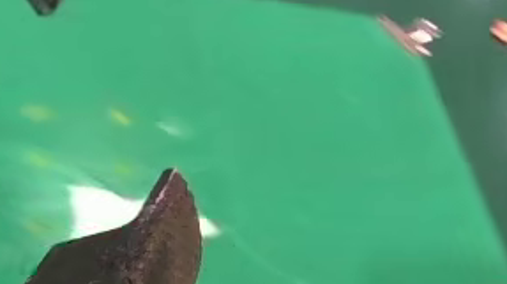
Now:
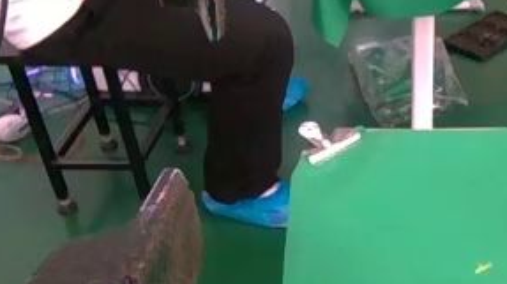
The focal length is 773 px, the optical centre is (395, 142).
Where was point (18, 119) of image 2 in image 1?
out of view
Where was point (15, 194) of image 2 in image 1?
out of view
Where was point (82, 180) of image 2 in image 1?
out of view
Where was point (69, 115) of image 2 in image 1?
out of view
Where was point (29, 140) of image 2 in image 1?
out of view
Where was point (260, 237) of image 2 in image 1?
out of view
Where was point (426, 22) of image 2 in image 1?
out of view
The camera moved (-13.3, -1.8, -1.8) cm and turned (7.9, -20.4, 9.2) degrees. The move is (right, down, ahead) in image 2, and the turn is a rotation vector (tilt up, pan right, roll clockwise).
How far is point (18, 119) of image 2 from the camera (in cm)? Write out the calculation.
In image 1: out of view, so can't triangulate
Depth ≈ 205.6 cm
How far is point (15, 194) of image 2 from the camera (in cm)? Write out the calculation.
In image 1: out of view, so can't triangulate
Depth ≈ 185.1 cm
